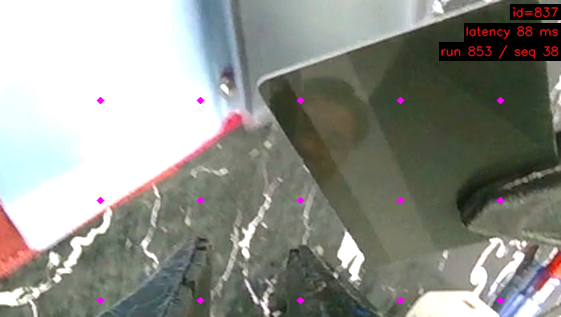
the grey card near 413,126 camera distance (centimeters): 14.4
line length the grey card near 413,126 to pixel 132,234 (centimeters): 9.4
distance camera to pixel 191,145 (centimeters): 17.8
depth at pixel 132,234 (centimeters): 19.4
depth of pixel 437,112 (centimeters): 14.1
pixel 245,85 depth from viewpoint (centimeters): 17.5
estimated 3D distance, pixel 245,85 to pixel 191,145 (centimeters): 2.2
